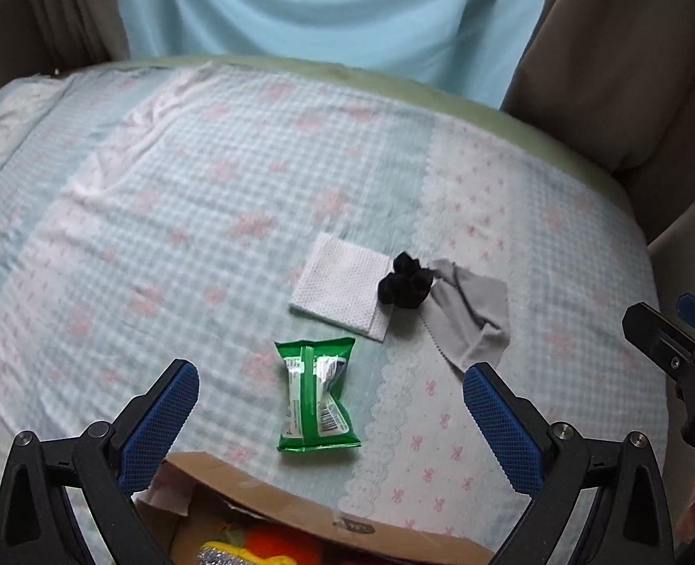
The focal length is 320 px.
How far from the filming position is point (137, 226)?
13.64 inches

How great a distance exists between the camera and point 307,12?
0.594 metres

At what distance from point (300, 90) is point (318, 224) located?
28.9cm

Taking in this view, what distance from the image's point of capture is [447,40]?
23.35 inches

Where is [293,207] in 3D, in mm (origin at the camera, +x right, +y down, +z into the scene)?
(-66, -92, 379)

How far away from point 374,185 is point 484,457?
35.6cm

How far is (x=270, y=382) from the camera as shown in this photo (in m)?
0.294

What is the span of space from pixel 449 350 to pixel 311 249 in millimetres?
190

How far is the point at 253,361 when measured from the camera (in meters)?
0.300

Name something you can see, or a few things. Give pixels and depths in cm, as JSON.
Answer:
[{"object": "green packet", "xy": [317, 396], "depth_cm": 25.7}, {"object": "cardboard box", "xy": [312, 519], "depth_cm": 18.3}]

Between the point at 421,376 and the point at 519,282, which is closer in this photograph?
the point at 421,376

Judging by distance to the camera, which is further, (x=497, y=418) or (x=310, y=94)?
(x=310, y=94)

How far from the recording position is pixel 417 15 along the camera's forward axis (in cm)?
55.2

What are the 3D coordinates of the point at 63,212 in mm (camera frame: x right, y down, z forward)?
(-454, -110, 344)

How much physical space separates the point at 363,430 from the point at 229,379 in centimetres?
14.1

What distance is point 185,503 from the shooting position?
0.676 feet

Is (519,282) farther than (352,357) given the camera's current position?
Yes

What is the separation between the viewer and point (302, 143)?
42.6 cm
